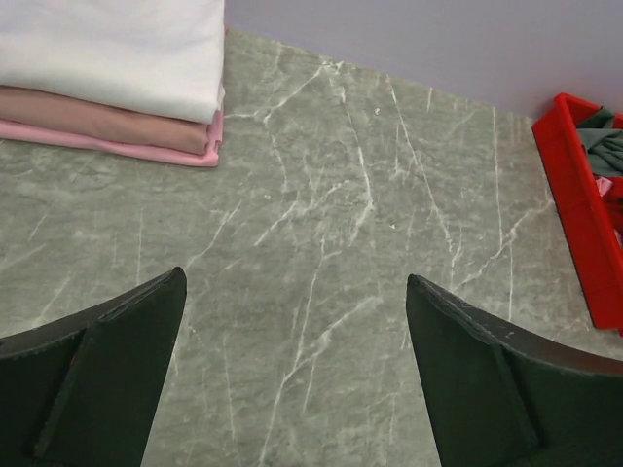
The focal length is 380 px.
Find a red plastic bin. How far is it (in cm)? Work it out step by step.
Pixel: (594, 245)
Edges: (562, 93), (599, 328)
Size in pixels = sqrt((599 - 562)^2 + (328 - 93)^2) = 238 px
True size ≈ 41.4 cm
Distance = focal length * true size / size in pixels = 380 * 41.4 / 238 = 66.1 cm
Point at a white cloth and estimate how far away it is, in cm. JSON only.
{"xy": [141, 55], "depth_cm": 39.2}
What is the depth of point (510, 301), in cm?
55.1
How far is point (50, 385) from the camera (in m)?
0.073
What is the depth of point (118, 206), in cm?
39.6
